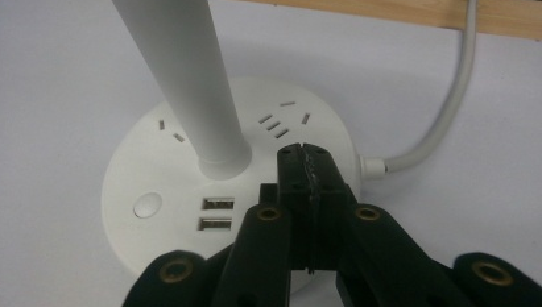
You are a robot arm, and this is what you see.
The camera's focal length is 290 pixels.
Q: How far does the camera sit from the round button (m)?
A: 0.119 metres
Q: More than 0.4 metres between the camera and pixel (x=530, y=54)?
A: No
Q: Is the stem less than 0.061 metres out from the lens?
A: No
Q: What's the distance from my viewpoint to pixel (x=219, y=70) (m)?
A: 0.089 metres
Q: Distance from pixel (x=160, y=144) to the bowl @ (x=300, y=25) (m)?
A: Not in view
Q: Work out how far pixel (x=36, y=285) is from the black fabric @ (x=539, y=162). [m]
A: No black fabric visible
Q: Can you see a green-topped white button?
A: No
